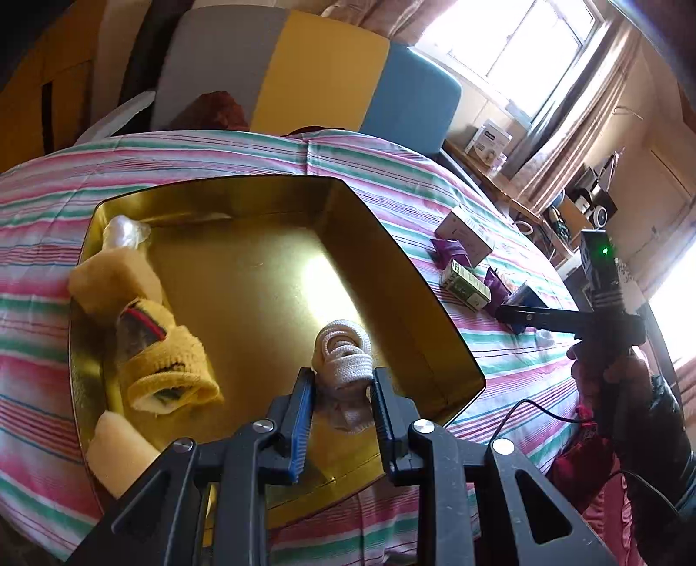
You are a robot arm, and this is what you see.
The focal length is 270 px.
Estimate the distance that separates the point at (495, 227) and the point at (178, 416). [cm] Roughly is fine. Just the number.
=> 75
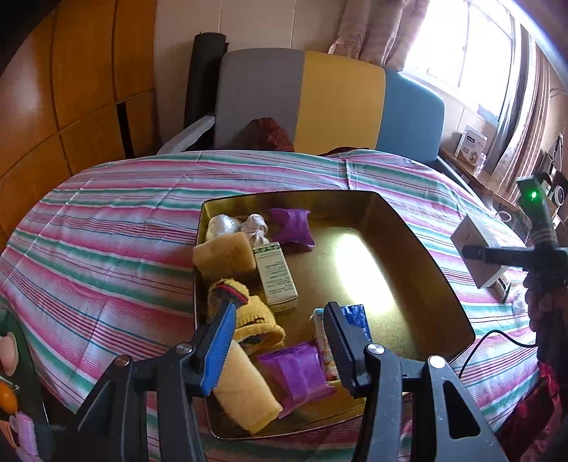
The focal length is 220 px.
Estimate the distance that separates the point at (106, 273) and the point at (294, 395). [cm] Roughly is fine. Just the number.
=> 29
